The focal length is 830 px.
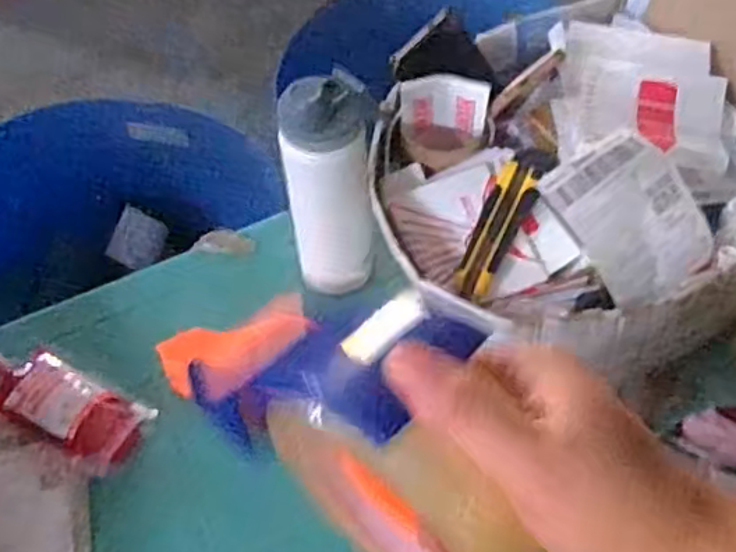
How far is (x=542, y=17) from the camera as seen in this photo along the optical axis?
0.855 metres

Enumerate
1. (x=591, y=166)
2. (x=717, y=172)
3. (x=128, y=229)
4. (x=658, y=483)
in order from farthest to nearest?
(x=128, y=229)
(x=717, y=172)
(x=591, y=166)
(x=658, y=483)

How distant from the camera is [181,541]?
688 mm

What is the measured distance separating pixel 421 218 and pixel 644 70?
0.256 meters

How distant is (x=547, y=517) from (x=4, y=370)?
2.155ft

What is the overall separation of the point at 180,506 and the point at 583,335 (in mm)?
364

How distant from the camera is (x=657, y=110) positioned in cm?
76.5

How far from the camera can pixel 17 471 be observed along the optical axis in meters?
0.713

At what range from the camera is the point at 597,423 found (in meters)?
0.267

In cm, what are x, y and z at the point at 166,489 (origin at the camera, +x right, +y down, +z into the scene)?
(-17.4, 18.4, 70.9)

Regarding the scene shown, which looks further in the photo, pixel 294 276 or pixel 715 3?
pixel 294 276

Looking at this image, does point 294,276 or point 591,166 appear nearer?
point 591,166

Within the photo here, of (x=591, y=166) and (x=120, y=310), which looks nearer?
(x=591, y=166)

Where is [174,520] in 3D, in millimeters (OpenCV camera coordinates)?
(-163, 207, 696)

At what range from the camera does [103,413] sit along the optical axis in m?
0.735

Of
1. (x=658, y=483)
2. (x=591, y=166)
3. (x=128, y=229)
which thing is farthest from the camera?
(x=128, y=229)

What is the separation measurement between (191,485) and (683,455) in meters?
0.429

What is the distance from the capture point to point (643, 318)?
0.646 m

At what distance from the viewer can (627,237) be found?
0.650 metres

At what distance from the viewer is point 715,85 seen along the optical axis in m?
0.759

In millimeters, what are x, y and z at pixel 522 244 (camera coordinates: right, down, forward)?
(135, -28, 729)

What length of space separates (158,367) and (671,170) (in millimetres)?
484

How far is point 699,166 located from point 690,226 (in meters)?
0.085
